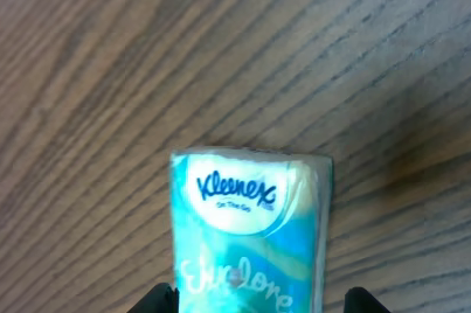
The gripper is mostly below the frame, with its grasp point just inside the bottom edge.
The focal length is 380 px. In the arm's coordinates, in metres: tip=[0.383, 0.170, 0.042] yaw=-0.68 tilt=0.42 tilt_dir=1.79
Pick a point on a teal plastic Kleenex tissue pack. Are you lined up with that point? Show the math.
Teal plastic Kleenex tissue pack: at (249, 195)
Going straight down, the gripper lands at: (294, 269)
Gap right in the image ≈ -0.015 m
Gap up in the image ≈ 0.021 m
Image right, in the arm's axes = (cos(yaw), sin(yaw)) = (cos(-0.68), sin(-0.68)) = (0.778, -0.629)
Image up, in the arm's axes = (-sin(yaw), cos(yaw)) = (0.629, 0.778)
Move = gap right × image right + gap up × image up = -0.015 × (0.778, -0.629) + 0.021 × (0.629, 0.778) = (0.002, 0.026) m
New position = tip + move = (0.383, 0.170) + (0.002, 0.026) = (0.385, 0.196) m
Distance to move = √(0.002² + 0.026²) = 0.026 m
Lined up (within 0.02 m)? 0.026 ≥ 0.02, so no
